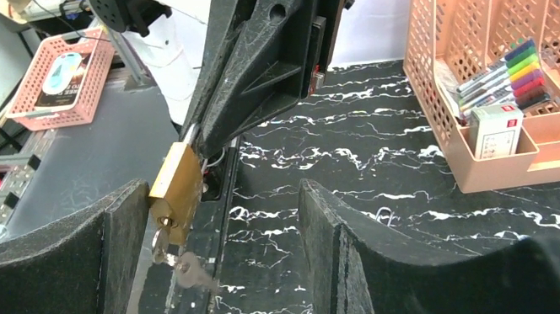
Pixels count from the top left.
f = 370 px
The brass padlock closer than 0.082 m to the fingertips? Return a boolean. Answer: true
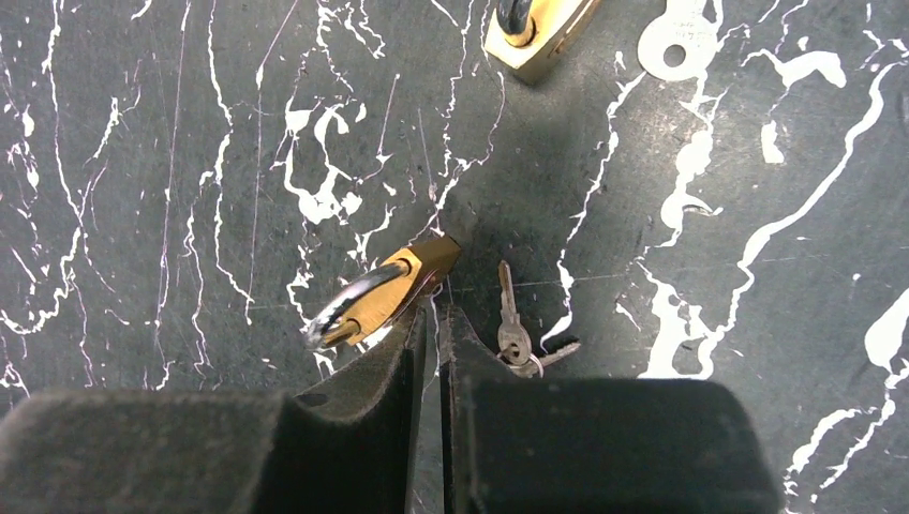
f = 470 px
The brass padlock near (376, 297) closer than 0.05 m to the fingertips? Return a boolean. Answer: true
